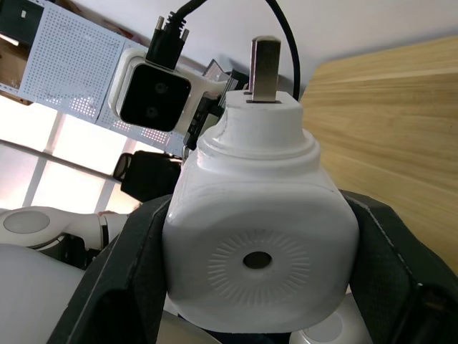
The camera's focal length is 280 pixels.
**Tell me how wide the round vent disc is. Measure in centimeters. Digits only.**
3.0

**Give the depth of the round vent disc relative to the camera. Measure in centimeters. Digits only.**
8.1

